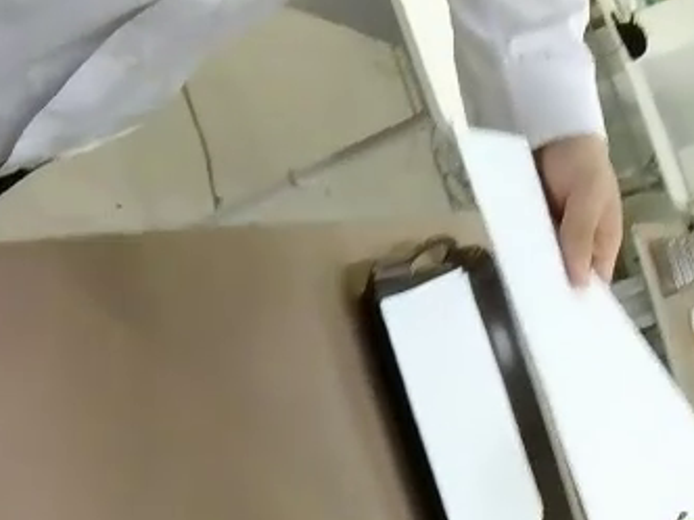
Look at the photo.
the point at <655, 42> distance from viewpoint:
3.61 meters
the point at <383, 176> z-depth:
2.63 meters
estimated depth of the point at <218, 124>:
2.12 meters
